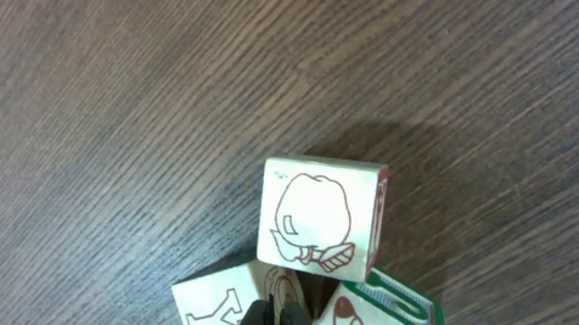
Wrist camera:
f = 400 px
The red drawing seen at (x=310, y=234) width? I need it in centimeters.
1.9 centimeters
